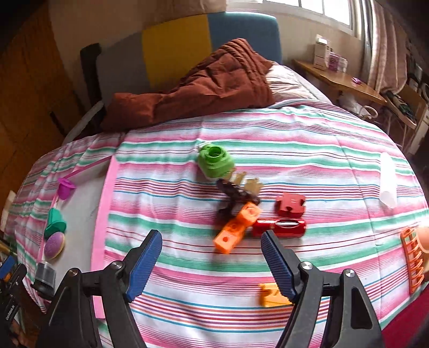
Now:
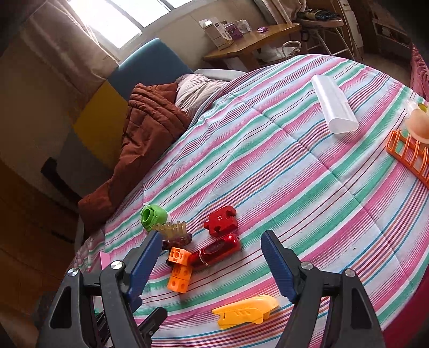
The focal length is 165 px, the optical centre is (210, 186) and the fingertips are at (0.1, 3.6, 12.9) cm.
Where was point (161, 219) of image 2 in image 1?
[229, 166]
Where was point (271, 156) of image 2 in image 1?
[339, 182]
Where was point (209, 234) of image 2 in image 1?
[273, 208]
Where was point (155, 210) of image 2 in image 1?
[226, 154]
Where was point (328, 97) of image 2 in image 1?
[389, 175]
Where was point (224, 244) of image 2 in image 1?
[298, 225]
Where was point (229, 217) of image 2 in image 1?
[301, 205]
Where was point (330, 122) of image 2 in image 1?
[384, 191]
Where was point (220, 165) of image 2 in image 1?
[298, 158]
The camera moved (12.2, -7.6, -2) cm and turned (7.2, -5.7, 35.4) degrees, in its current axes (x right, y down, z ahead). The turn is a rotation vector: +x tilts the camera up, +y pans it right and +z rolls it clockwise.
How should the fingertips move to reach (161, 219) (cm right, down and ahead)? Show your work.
In image 1: (229, 166)
Lens distortion: small
Corrected for the turn = (229, 166) rotated by (-7.2, 5.7, -35.4) degrees = (236, 173)
Parallax in x = 236 − 161 = 75 px
Pixels from centre = 236 − 210 = 26 px
Depth = (focal length × move right − pixels from centre × move ahead) ÷ parallax = (165 × 12.2 − 26 × (-2)) ÷ 75 = (2013 − (-52)) ÷ 75 = 2065 ÷ 75 = 27.5 cm
Right of the camera ≈ -8.7 cm
Down from the camera ≈ 5.8 cm
Offset = (right, down, depth) − fingertips = (-8.7, 5.8, 27.5) − (0.1, 3.6, 12.9) = (-8.8, 2.2, 14.6) cm
Is that point where the fingertips would close? no
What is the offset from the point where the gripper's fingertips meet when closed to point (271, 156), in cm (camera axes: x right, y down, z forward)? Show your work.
In image 1: (339, 182)
Lens distortion: too large to triangulate
Estimated depth ≈ 23.7 cm
Right of the camera ≈ 9.3 cm
Down from the camera ≈ -4.7 cm
Offset = (right, down, depth) − fingertips = (9.3, -4.7, 23.7) − (0.1, 3.6, 12.9) = (9.2, -8.3, 10.8) cm
Is that point where the fingertips would close? no
